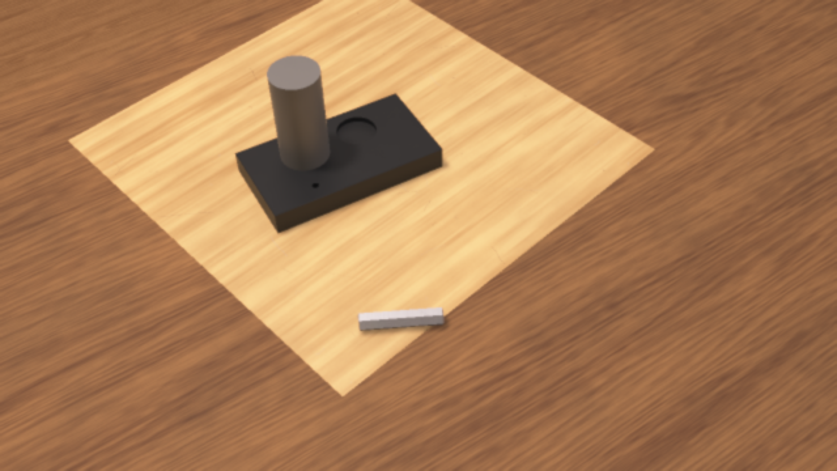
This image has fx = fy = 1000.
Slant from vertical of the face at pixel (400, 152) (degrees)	90°
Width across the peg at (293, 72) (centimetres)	3 cm
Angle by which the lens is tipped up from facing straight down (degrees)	42°
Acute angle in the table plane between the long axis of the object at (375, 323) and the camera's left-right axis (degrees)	4°
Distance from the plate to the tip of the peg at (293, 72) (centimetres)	6 cm
